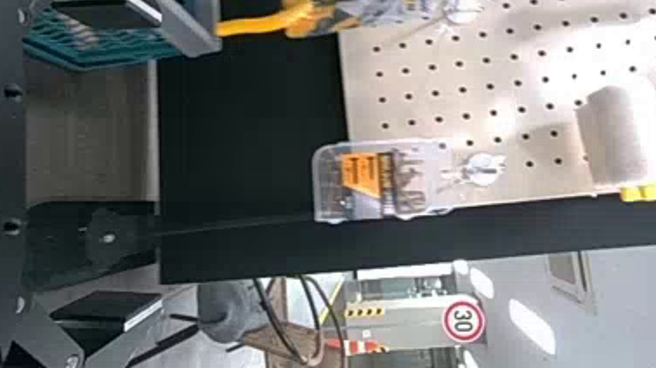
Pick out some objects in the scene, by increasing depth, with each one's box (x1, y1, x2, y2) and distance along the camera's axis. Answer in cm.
- black cable: [253, 278, 307, 365], 114.9 cm
- round speed limit sign: [443, 300, 486, 344], 438.6 cm

